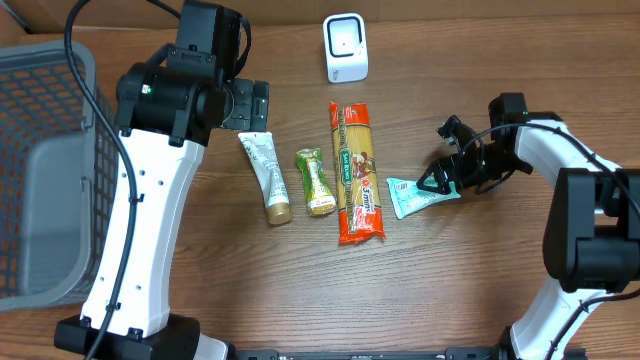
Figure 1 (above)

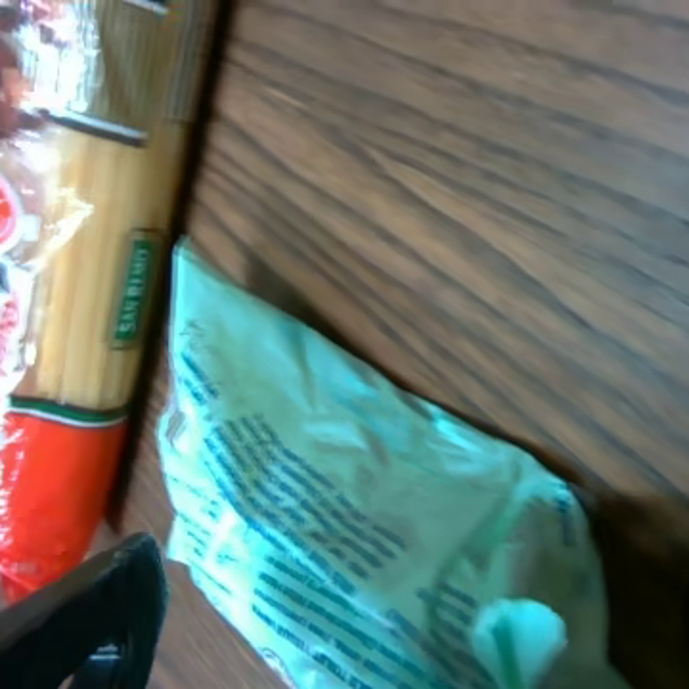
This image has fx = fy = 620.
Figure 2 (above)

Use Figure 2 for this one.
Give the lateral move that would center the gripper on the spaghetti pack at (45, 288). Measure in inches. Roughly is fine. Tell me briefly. Best guess: 4 inches left.
